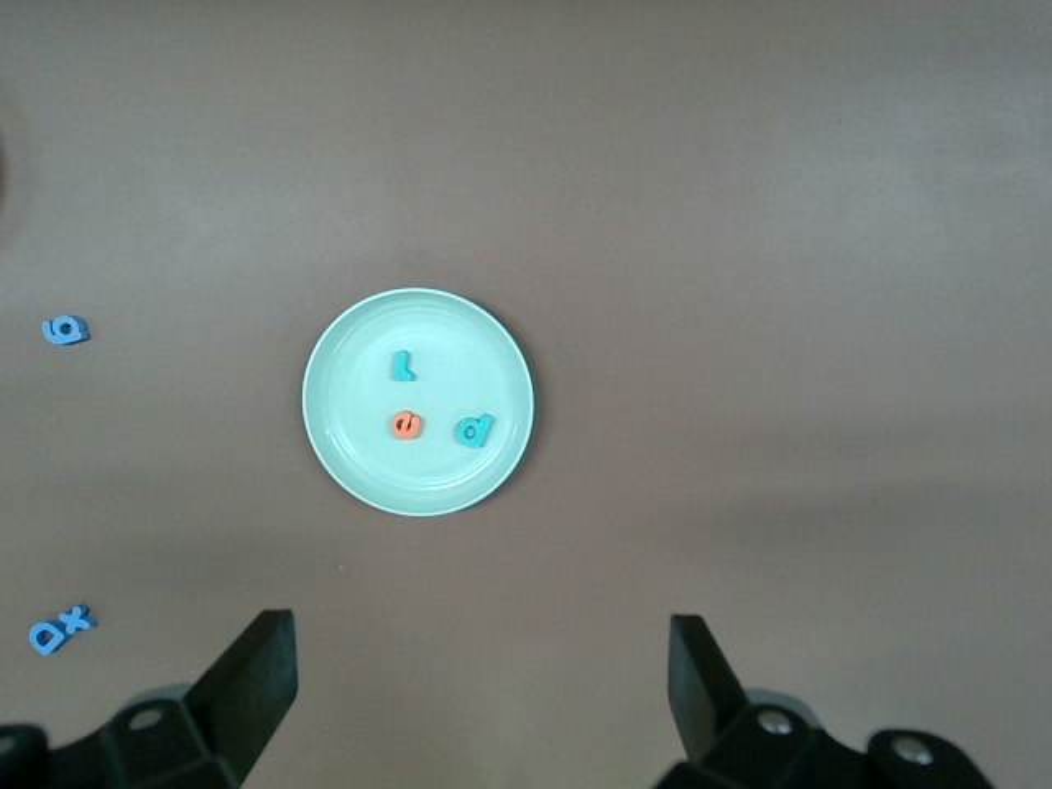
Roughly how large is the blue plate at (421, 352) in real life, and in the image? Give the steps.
Physical size ≈ 19.9 cm
Opposite edges: (303, 402), (533, 402)
Apparent size = 533 - 303 = 230 px
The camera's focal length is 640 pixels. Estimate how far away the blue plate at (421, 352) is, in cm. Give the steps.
Depth = focal length · physical size / apparent size = 640 · 19.9 / 230 = 55.4 cm
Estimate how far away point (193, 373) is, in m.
0.57
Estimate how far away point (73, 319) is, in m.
0.56
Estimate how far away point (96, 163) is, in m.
0.55
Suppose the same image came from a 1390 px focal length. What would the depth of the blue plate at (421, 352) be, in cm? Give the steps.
Depth = focal length · physical size / apparent size = 1390 · 19.9 / 230 = 120.3 cm
